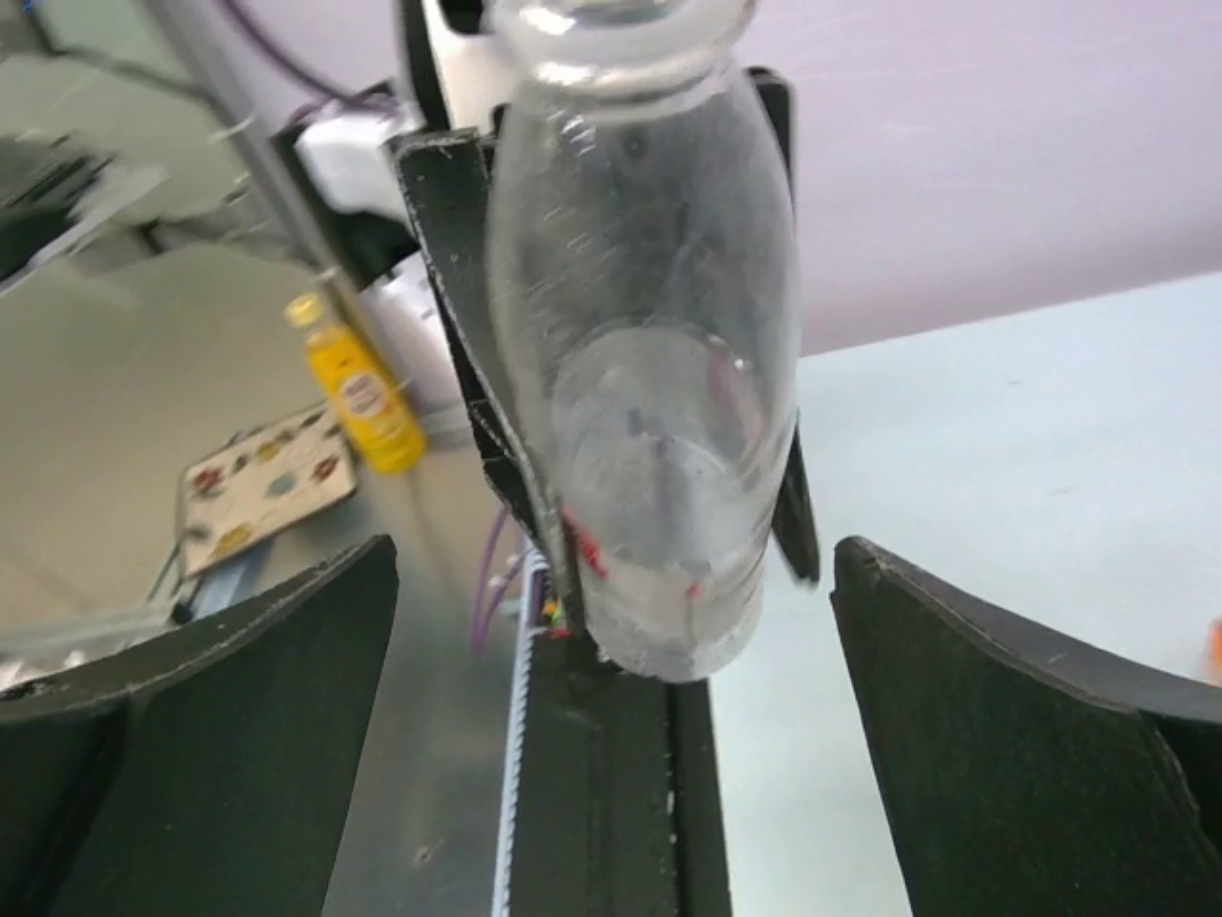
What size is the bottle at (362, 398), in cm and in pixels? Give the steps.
Real span: about 21.9 cm
Endpoints: (296, 298), (408, 467)
Apparent span = sqrt((408 - 296)^2 + (467 - 298)^2) = 203 px
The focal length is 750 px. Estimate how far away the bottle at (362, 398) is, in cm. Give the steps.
Distance = focal length * real span / apparent span = 750 * 21.9 / 203 = 80.9 cm
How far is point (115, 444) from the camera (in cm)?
100.8
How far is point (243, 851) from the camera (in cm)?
8.8
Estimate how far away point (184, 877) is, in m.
0.08
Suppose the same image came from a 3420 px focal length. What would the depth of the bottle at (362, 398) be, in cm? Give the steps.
Distance = focal length * real span / apparent span = 3420 * 21.9 / 203 = 369.0 cm
